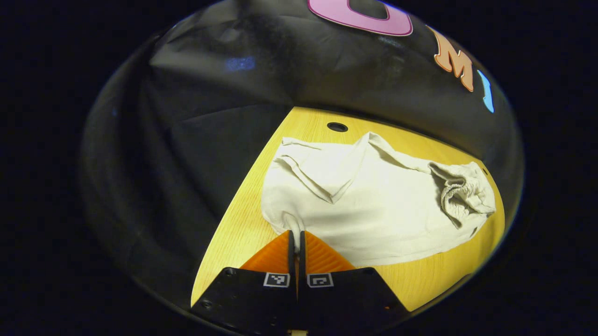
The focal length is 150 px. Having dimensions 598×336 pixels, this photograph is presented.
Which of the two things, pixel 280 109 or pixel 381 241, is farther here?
pixel 280 109

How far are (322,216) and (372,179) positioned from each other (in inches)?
3.83

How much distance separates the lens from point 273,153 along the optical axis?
241 mm

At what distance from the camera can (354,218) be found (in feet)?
0.480

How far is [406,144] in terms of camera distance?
1.022ft

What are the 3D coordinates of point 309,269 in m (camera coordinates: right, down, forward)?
(0.007, 0.070, 0.074)

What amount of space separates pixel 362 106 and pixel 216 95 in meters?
0.417

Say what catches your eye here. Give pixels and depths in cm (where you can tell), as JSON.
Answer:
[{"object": "trousers", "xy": [373, 205], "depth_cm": 15.8}, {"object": "bunched waistband", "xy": [459, 194]}]

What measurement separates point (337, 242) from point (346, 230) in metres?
0.017

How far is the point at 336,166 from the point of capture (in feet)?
0.666

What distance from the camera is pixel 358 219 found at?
14.6 centimetres

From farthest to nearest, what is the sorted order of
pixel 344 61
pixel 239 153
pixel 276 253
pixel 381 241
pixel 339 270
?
1. pixel 239 153
2. pixel 344 61
3. pixel 381 241
4. pixel 276 253
5. pixel 339 270

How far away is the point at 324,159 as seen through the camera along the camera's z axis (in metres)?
0.214

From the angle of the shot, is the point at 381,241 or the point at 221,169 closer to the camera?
the point at 381,241

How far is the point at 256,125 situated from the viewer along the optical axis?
414mm

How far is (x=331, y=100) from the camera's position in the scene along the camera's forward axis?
382 mm

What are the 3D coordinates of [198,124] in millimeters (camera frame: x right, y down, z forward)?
(-279, -149, 330)

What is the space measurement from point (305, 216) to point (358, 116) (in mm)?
402
